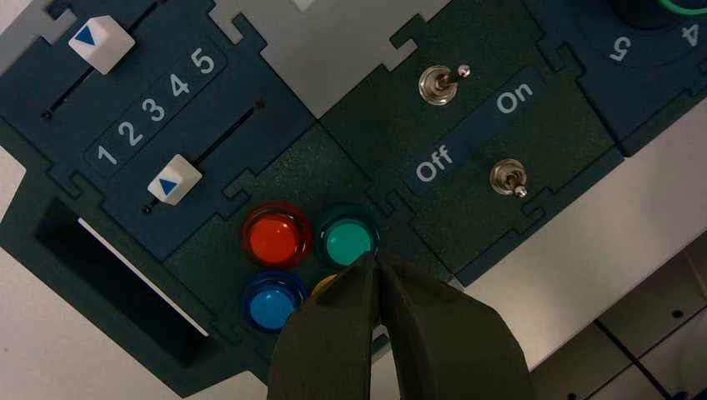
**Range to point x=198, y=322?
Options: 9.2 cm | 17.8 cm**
17.8 cm

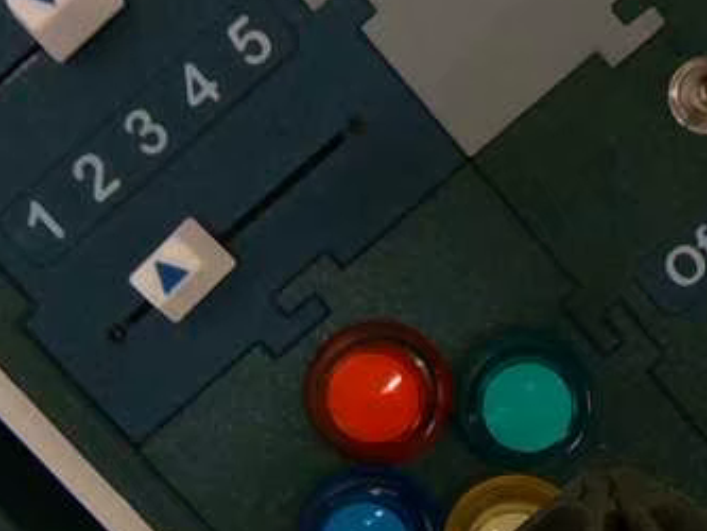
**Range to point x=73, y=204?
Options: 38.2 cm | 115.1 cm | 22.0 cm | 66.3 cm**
22.0 cm

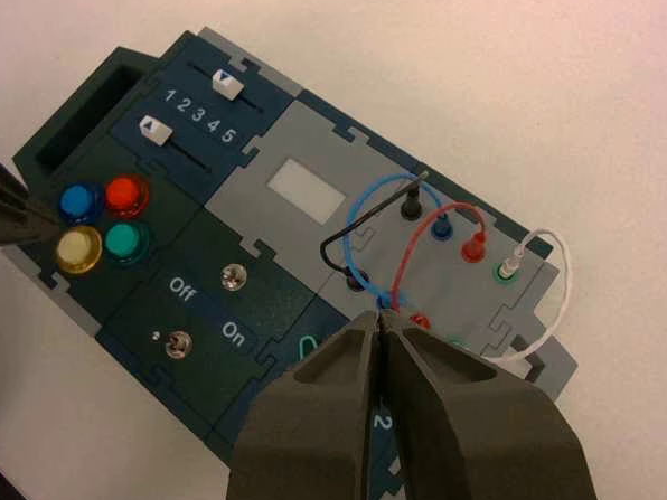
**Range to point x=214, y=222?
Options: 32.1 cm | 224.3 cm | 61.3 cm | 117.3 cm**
32.1 cm

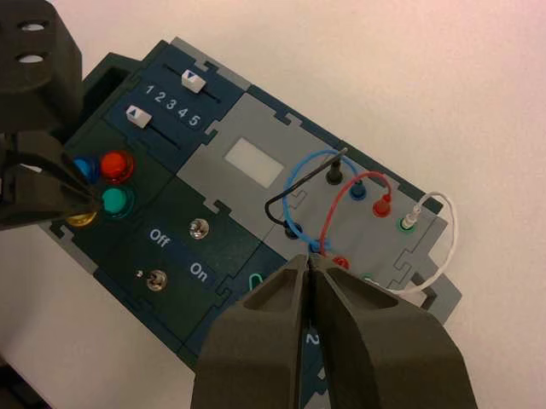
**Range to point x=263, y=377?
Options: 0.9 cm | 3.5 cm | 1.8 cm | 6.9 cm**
6.9 cm

